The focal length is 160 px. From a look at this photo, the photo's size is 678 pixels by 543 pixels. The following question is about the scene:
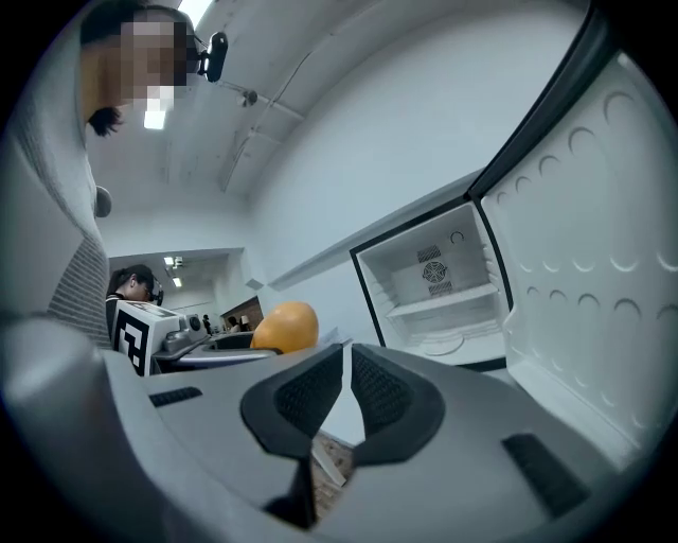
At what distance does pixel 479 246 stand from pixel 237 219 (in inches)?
116.31

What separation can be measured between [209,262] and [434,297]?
219.57 inches

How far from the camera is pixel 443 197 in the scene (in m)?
0.897

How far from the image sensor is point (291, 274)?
1.965 metres

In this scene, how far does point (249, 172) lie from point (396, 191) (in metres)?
2.328

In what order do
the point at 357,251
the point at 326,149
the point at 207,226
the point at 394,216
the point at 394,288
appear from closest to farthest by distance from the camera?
the point at 357,251 < the point at 394,288 < the point at 394,216 < the point at 326,149 < the point at 207,226

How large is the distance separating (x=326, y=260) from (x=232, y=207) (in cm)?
203.1

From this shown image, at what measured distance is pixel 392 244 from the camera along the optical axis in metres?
0.515

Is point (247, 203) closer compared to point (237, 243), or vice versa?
point (237, 243)

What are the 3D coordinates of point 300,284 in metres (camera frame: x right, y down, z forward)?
(-0.518, 0.198, 1.930)

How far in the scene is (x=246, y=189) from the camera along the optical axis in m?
2.379

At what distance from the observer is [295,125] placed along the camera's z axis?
159.0 cm

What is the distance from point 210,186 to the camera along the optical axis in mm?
2042

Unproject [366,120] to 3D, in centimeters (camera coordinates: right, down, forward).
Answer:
(19.8, -123.7, 104.2)

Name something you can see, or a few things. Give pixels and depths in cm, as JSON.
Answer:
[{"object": "fruit", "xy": [285, 326], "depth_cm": 13.8}]

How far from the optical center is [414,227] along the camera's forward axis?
41.0 cm

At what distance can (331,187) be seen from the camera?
1.346m

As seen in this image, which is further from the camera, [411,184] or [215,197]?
[215,197]
